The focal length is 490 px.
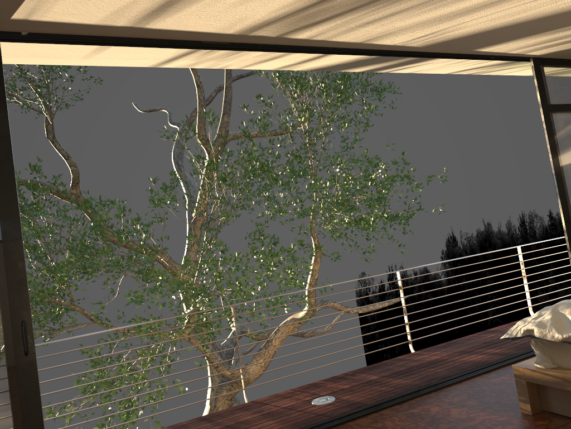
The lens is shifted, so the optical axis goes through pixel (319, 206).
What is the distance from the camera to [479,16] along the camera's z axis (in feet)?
9.93

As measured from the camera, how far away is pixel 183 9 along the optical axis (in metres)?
2.48

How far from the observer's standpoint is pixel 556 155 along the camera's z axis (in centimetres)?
436

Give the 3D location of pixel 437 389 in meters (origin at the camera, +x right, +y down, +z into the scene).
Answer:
(0.82, 1.28, 3.46)

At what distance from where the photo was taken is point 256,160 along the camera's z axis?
7.55 m

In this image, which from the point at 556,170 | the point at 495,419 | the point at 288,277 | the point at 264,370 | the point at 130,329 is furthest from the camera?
the point at 264,370

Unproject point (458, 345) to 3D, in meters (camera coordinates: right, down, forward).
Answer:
(1.28, 1.29, 4.59)

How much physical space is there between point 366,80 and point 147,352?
573 cm

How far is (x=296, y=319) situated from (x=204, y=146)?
448 centimetres

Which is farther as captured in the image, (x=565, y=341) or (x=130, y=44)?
(x=130, y=44)

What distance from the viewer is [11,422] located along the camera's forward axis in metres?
2.37

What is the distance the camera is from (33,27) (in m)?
2.55

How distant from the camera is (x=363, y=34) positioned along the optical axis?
10.5 ft

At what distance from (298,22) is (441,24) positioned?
951mm

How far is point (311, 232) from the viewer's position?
9.33 m

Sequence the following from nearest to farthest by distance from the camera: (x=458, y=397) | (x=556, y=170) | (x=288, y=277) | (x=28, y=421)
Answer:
(x=28, y=421)
(x=458, y=397)
(x=556, y=170)
(x=288, y=277)

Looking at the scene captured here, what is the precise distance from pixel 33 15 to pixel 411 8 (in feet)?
6.38

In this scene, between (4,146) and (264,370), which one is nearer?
(4,146)

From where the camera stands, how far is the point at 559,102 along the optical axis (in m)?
4.48

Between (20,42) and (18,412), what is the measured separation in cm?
192

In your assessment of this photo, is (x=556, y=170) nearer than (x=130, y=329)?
Yes

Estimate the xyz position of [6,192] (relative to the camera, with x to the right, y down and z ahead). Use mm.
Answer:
(-1578, -74, 2485)

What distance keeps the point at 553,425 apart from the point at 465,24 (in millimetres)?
2418
